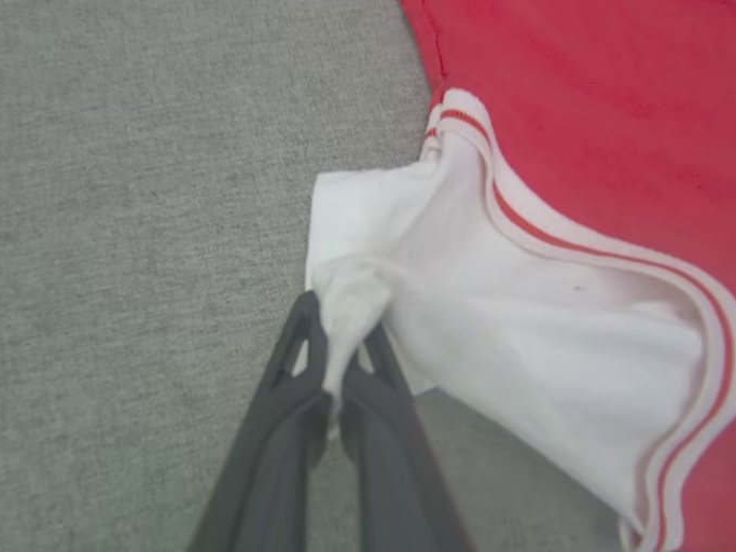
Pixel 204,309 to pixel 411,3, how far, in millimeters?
approx. 135 mm

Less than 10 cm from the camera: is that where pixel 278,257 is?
no

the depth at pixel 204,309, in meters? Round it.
approx. 0.14 m

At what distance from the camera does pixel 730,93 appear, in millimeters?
approx. 196 mm

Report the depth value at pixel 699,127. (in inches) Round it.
approx. 7 in

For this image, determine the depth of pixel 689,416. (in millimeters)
approx. 143 mm

